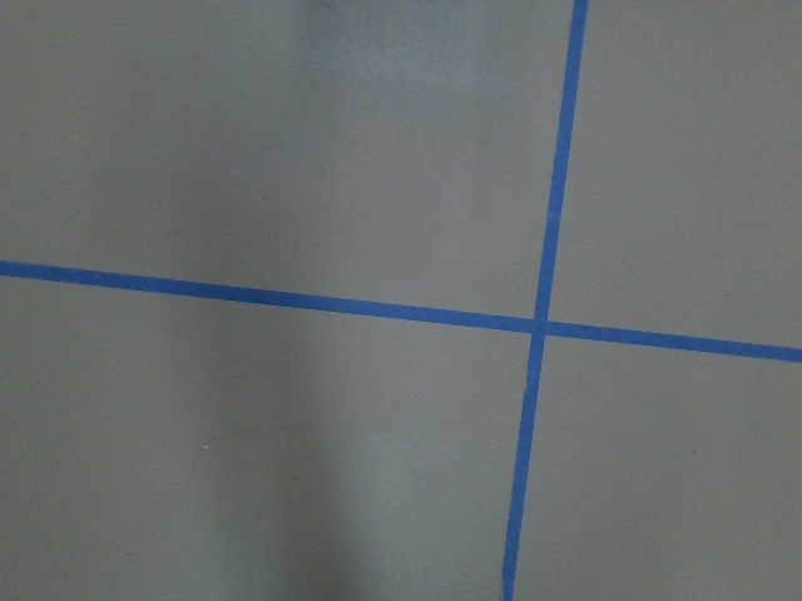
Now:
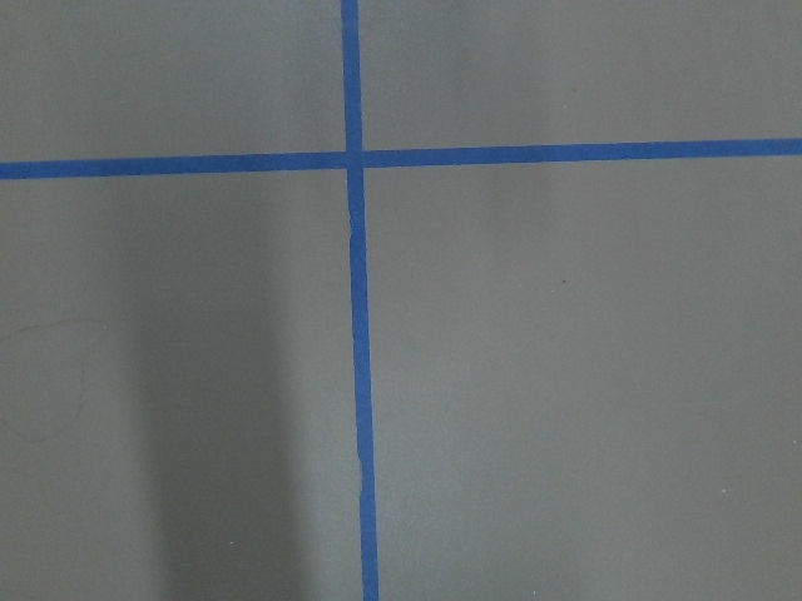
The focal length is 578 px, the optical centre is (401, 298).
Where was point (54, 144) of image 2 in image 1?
[291, 279]
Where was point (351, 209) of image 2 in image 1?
[529, 367]
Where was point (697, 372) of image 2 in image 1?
[792, 541]
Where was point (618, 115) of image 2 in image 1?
[760, 320]
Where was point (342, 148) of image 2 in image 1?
[531, 316]
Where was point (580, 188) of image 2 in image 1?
[721, 376]
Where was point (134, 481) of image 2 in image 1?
[307, 573]
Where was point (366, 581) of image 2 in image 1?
out of view
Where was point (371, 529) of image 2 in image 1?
out of view
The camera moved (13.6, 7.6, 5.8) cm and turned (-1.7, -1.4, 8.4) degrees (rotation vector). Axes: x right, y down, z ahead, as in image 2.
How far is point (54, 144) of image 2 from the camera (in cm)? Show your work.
Match in image 1: (291, 279)
Lens distortion: small
With the camera's turn undone = (291, 279) rotated by (1.7, 1.4, -8.4) degrees = (303, 277)
Parallax in x = 303 - 54 = 249 px
Pixels from centre = 303 - 401 = -98 px
Depth = (focal length × move right - pixels from centre × move ahead) / parallax = (578 × 13.6 - (-98) × 5.8) / 249 = (7860.8 - (-568.4)) / 249 = 8429.2 / 249 = 33.9 cm
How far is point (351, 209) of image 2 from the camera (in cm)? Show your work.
Match in image 1: (529, 367)
Lens distortion: small
With the camera's turn undone = (529, 367) rotated by (1.7, 1.4, -8.4) degrees = (551, 330)
Parallax in x = 551 - 351 = 200 px
Pixels from centre = 551 - 401 = 150 px
Depth = (focal length × move right - pixels from centre × move ahead) / parallax = (578 × 13.6 - 150 × 5.8) / 200 = (7860.8 - 870) / 200 = 6990.8 / 200 = 35.0 cm
